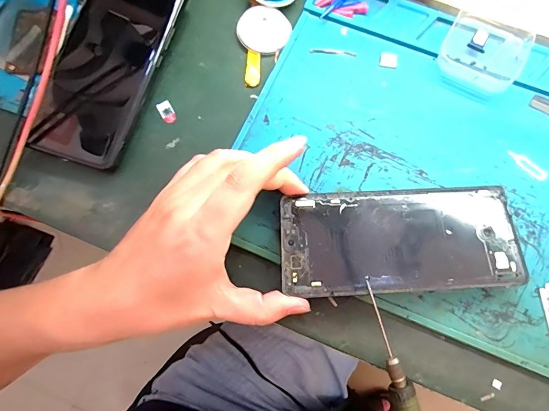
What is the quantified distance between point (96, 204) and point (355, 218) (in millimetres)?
196

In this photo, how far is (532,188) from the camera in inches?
9.04

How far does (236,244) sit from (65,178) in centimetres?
15.0

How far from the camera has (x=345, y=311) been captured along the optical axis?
0.230 metres

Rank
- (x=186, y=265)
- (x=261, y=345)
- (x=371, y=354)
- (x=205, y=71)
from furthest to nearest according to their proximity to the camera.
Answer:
(x=261, y=345)
(x=205, y=71)
(x=371, y=354)
(x=186, y=265)

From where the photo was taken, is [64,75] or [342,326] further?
[64,75]

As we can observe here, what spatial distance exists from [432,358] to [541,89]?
0.228 metres

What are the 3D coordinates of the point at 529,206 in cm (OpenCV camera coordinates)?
(19.1, 0.1, 22.7)

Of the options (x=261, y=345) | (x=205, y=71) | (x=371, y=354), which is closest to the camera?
(x=371, y=354)

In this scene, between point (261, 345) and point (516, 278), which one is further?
point (261, 345)

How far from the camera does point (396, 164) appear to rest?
0.824 feet

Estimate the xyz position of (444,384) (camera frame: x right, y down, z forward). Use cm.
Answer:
(11.4, 12.1, 20.5)

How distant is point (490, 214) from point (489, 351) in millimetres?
95

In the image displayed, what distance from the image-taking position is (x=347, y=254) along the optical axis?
221 mm

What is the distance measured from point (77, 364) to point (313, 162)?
1147 mm

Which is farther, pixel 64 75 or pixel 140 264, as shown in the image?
pixel 64 75

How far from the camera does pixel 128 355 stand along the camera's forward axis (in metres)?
1.141

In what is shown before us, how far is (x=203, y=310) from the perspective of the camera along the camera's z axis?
0.213m

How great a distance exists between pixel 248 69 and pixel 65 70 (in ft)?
0.867

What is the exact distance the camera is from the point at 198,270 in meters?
0.197

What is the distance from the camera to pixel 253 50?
0.295 m

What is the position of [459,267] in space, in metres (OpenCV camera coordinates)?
(0.124, 0.042, 0.207)

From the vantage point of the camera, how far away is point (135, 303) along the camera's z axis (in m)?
0.207
